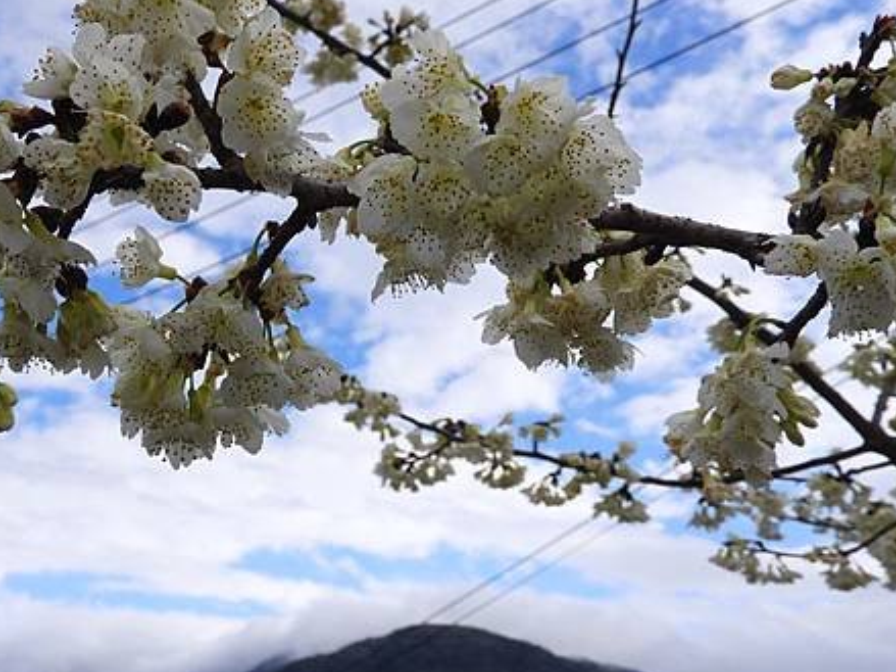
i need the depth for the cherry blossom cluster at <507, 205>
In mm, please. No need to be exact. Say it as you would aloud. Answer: Three hundred twenty millimetres.
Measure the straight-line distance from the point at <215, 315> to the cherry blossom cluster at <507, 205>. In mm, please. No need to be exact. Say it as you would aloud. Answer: Eighty-three millimetres.
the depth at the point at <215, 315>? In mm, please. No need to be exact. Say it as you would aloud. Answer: Three hundred forty-four millimetres.
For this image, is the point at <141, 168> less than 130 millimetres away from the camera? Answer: No.
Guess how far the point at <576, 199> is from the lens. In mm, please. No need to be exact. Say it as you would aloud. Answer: Three hundred nineteen millimetres.
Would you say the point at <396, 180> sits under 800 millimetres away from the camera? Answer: Yes.
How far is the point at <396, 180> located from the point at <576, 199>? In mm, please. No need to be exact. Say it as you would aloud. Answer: Forty-five millimetres.
